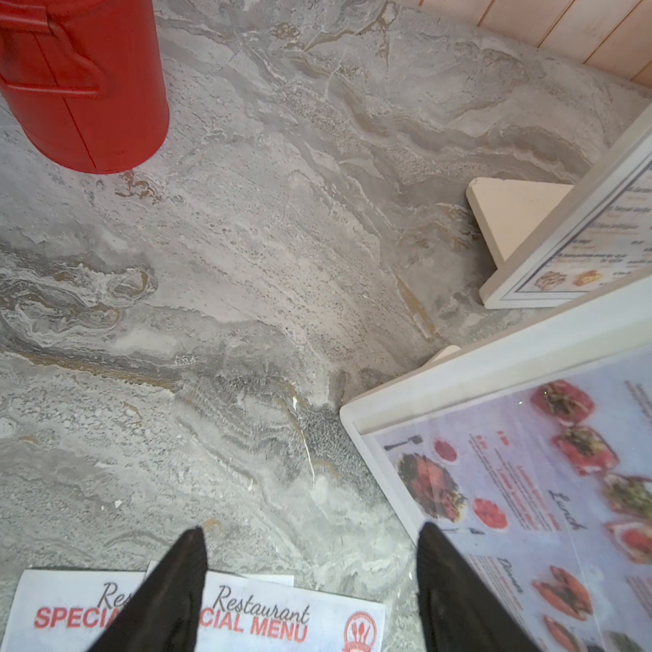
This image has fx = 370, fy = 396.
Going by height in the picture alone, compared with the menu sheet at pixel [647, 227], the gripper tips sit lower.
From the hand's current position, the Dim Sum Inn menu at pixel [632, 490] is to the right.
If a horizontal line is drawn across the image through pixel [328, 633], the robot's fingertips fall above it.
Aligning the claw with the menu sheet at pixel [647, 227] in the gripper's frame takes 20.9 centimeters right and 4.1 centimeters up.
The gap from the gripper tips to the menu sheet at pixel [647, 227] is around 27.0 centimeters.
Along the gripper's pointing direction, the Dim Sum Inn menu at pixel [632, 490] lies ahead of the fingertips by 2.4 centimeters.
